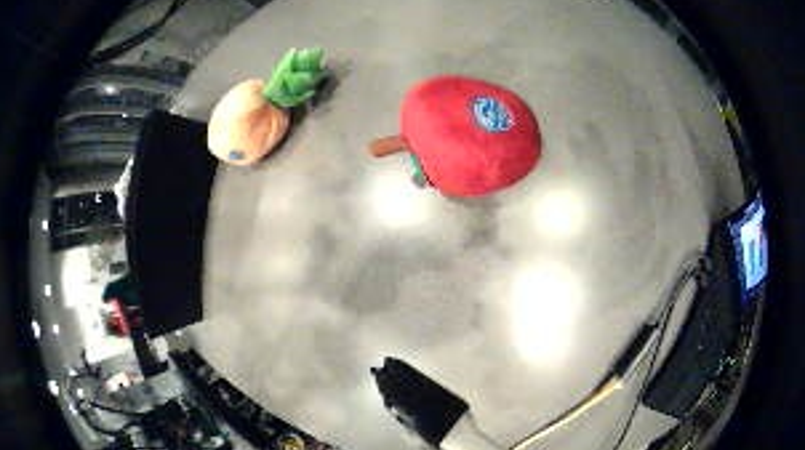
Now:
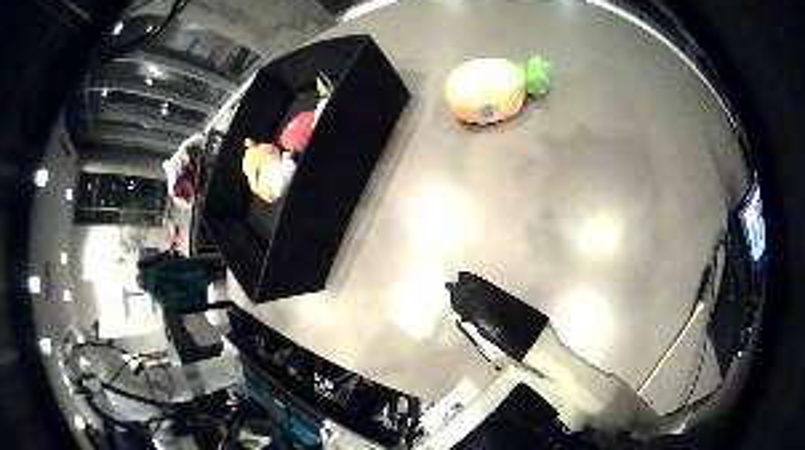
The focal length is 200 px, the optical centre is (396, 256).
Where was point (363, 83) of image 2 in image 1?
[160, 159]
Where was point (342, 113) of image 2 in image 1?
[149, 194]
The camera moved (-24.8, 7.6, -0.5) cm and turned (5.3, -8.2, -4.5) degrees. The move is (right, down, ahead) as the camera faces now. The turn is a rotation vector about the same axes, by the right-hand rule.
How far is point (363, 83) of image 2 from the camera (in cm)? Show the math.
In image 1: (160, 159)
Lens distortion: too large to triangulate
Estimated depth ≈ 20.1 cm
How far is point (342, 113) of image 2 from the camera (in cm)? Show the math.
In image 1: (149, 194)
Lens distortion: too large to triangulate
Estimated depth ≈ 20.5 cm
